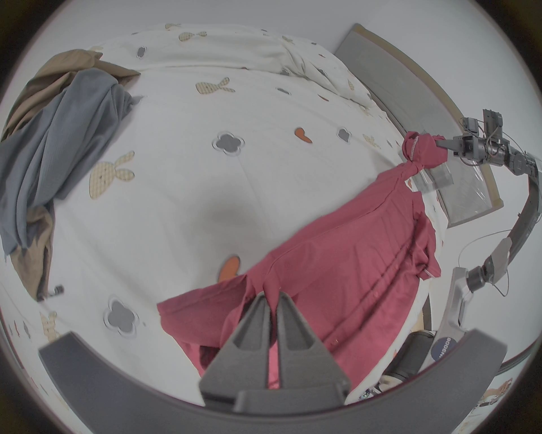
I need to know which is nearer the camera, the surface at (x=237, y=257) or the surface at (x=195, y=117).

The surface at (x=237, y=257)

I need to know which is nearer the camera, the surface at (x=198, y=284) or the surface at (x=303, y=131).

The surface at (x=198, y=284)

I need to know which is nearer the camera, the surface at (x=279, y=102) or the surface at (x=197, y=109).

The surface at (x=197, y=109)

